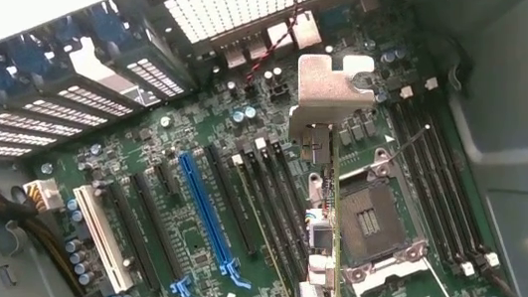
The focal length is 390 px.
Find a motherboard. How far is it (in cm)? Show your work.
Pixel: (189, 197)
Edges: (86, 288), (466, 164)
Apparent size = √((466 - 86)² + (288 - 164)²) = 400 px
Physical size ≈ 31.8 cm
Depth = focal length · physical size / apparent size = 390 · 31.8 / 400 = 31.0 cm
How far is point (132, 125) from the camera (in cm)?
30.4
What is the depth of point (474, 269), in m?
0.31
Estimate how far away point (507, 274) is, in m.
0.32
